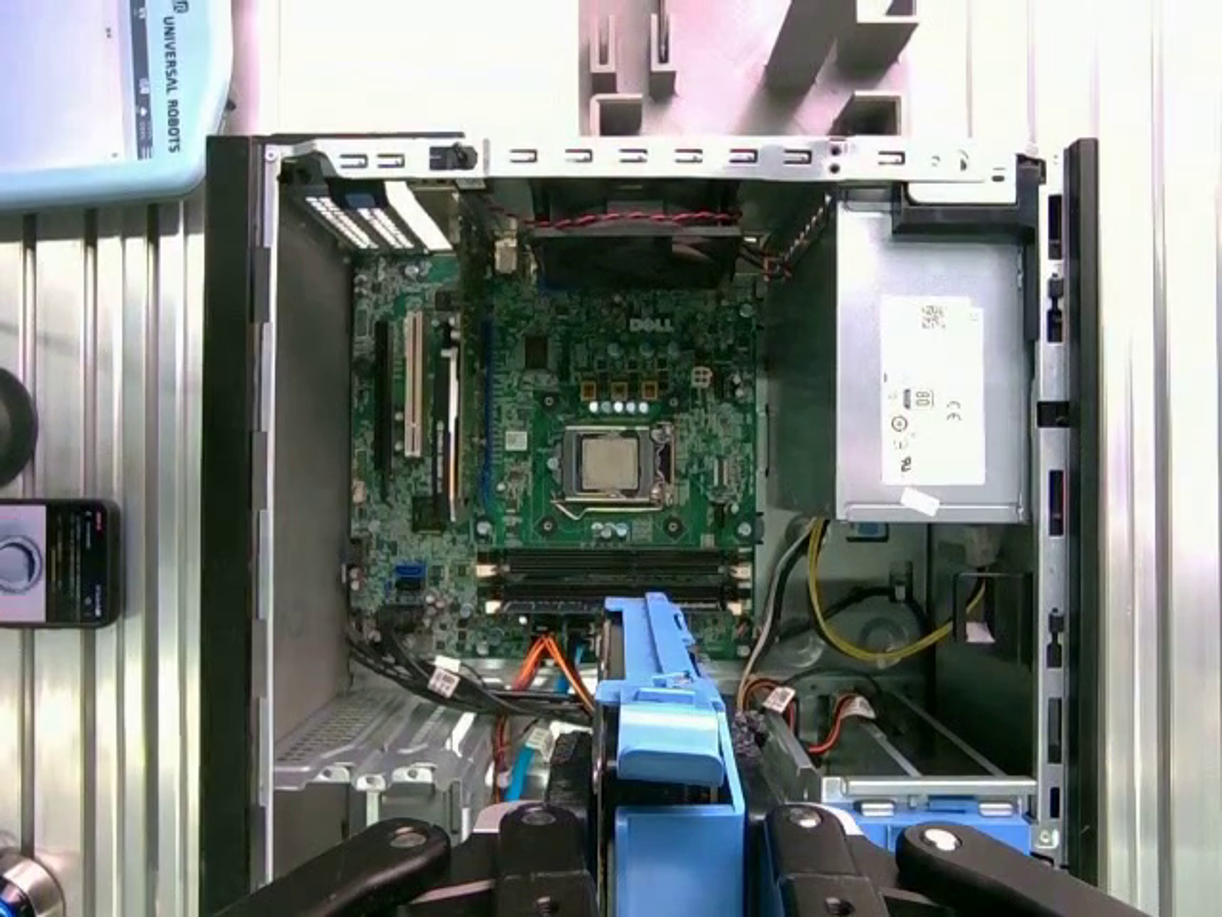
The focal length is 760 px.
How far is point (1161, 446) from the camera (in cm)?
46.3
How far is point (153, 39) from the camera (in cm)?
43.6
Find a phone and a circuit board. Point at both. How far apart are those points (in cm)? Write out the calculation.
Phone: at (58, 543), depth ≈ 45.9 cm
Circuit board: at (558, 430), depth ≈ 45.3 cm
Difference in the image plane ≈ 31.6 cm
Depth difference = 45.9 - 45.3 = 0.6 cm
Straight-line distance = sqrt(difference in the image plane^2 + depth difference^2) = sqrt(31.6^2 + 0.6^2) = 31.6 cm
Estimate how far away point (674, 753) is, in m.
0.119
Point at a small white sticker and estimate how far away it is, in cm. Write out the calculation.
Location: (930, 335)
Edges: (932, 297), (932, 484)
Size in the image = 484 - 297 = 187 px
True size ≈ 7.8 cm
Depth = focal length * true size / size in the image = 760 * 7.8 / 187 = 31.7 cm
